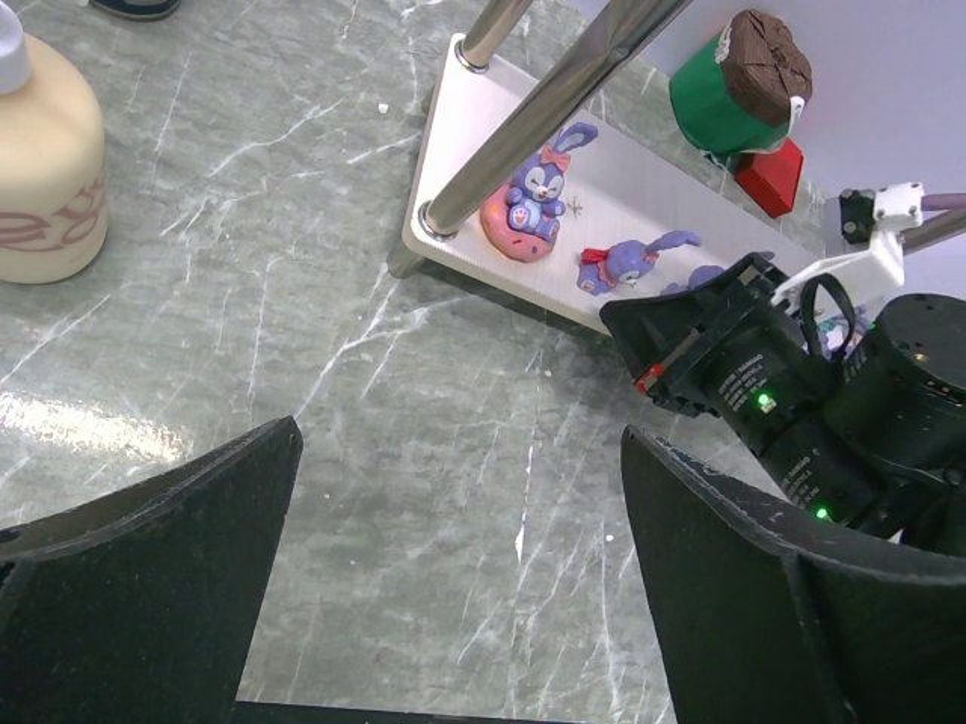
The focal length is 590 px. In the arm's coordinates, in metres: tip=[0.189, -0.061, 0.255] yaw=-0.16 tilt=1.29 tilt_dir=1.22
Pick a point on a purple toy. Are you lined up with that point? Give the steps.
Purple toy: pixel (535, 192)
Where the gripper would land, going straight down: (246, 516)
Error right in the image ≈ 0.134 m
Error up in the image ≈ 0.213 m
Image right, in the arm's axes = (cos(yaw), sin(yaw)) = (cos(-0.16), sin(-0.16)) = (0.987, -0.159)
Image up, in the arm's axes = (-sin(yaw), cos(yaw)) = (0.159, 0.987)
Move = error right × image right + error up × image up = 0.134 × (0.987, -0.159) + 0.213 × (0.159, 0.987) = (0.166, 0.189) m
Target = tip + move = (0.189, -0.061) + (0.166, 0.189) = (0.355, 0.128) m
Length of the move = √(0.166² + 0.189²) = 0.252 m
Lined up (within 0.02 m)? 0.252 ≥ 0.02, so no
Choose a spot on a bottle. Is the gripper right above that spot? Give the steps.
Bottle: pixel (52, 121)
Where the gripper would land, going straight down: (246, 516)
Error right in the image ≈ -0.122 m
Error up in the image ≈ 0.140 m
Image right, in the arm's axes = (cos(yaw), sin(yaw)) = (cos(-0.16), sin(-0.16)) = (0.987, -0.159)
Image up, in the arm's axes = (-sin(yaw), cos(yaw)) = (0.159, 0.987)
Move = error right × image right + error up × image up = -0.122 × (0.987, -0.159) + 0.140 × (0.159, 0.987) = (-0.098, 0.158) m
Target = tip + move = (0.189, -0.061) + (-0.098, 0.158) = (0.091, 0.097) m
Length of the move = √((-0.098)² + 0.158²) = 0.186 m
Lined up (within 0.02 m)? 0.186 ≥ 0.02, so no
